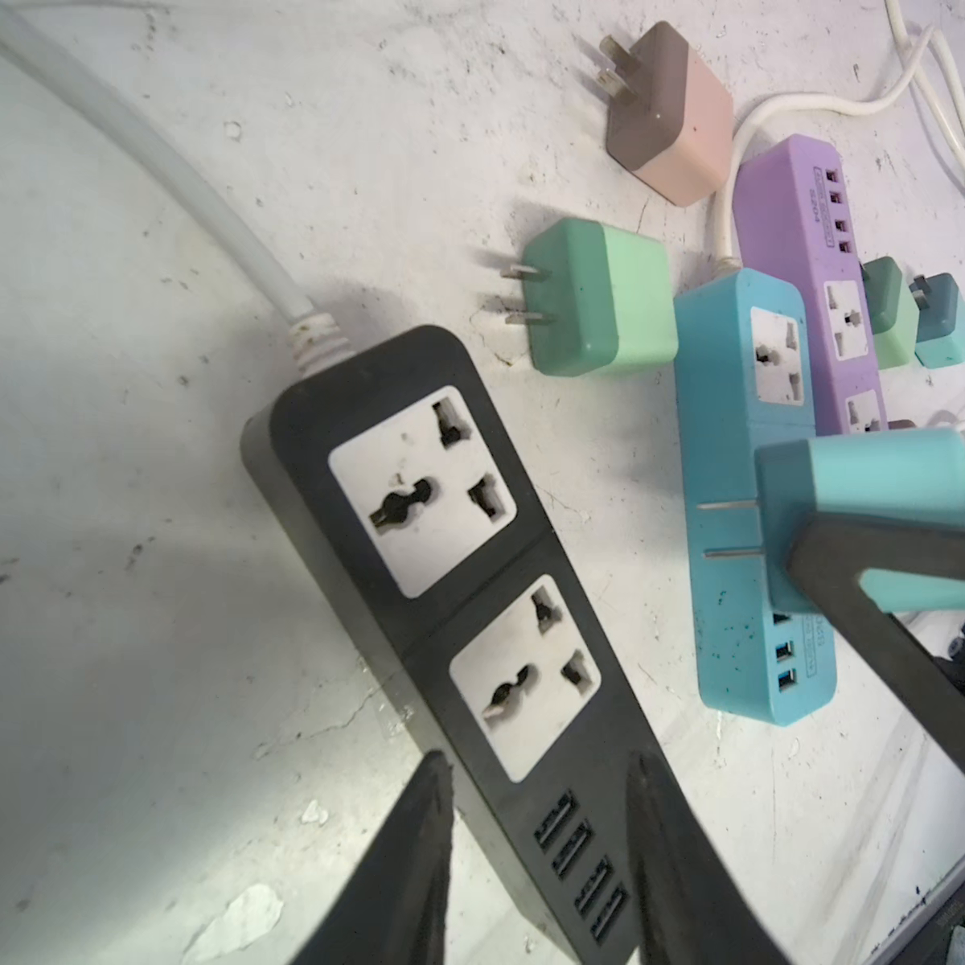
If the teal plug @ (596, 313) is towed to the left on screen, is it being pulled toward the blue power strip @ (741, 367)? no
In a camera frame with z pointing forward, is the z-offset from the blue power strip @ (741, 367) to the black power strip @ (381, 460) negative or positive? negative
If paper is unrolled rightward across the image from beyond both, which of the black power strip @ (381, 460) or the teal plug @ (596, 313) vanishes under it second? the teal plug
Suppose wrapping paper unrolled sideways across the frame reached the black power strip @ (381, 460) first and the blue power strip @ (741, 367) second. Which edge, right or left, did it start at? left
A caption banner slides in from one edge of the photo. From which edge, top or bottom, must it come to cover the teal plug @ (596, 313) before the black power strip @ (381, 460)? top
